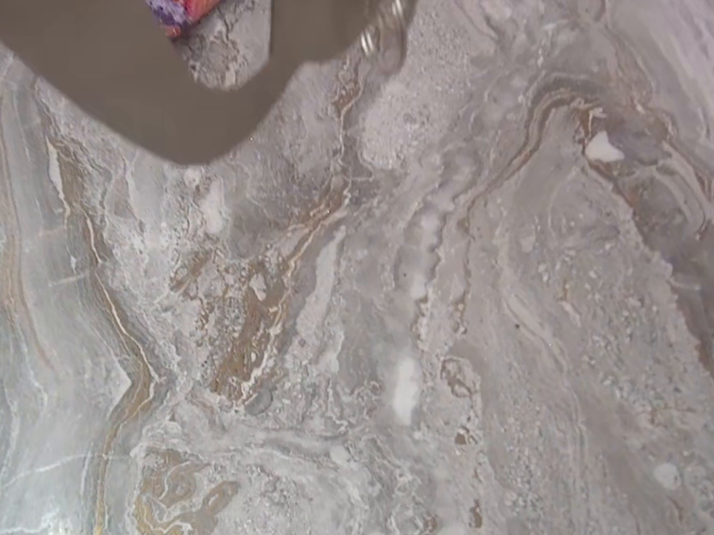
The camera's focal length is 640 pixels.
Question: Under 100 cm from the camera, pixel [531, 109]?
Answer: yes

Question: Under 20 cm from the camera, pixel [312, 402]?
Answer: no

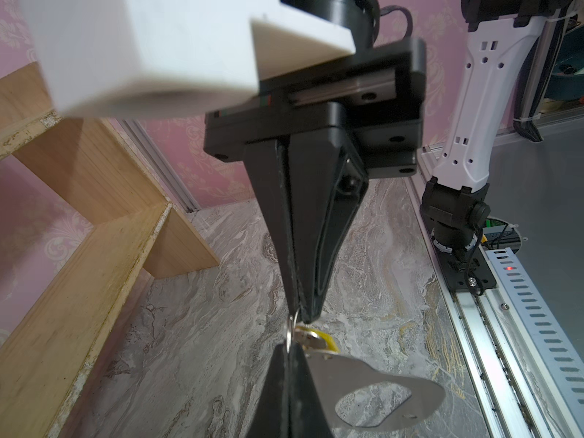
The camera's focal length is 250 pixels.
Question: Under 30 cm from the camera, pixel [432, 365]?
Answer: no

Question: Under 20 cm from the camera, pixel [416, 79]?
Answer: yes

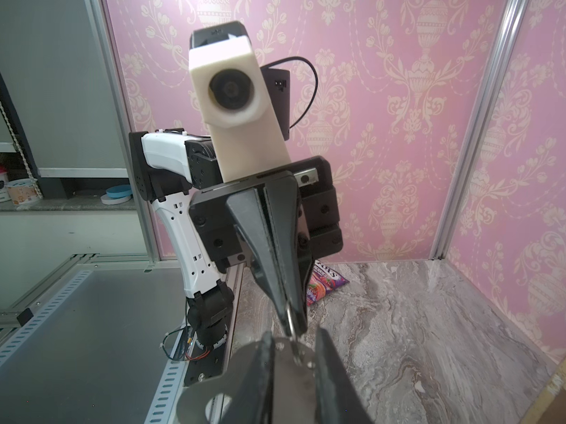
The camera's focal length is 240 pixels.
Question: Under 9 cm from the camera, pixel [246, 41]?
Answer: no

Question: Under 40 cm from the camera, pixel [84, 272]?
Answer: no

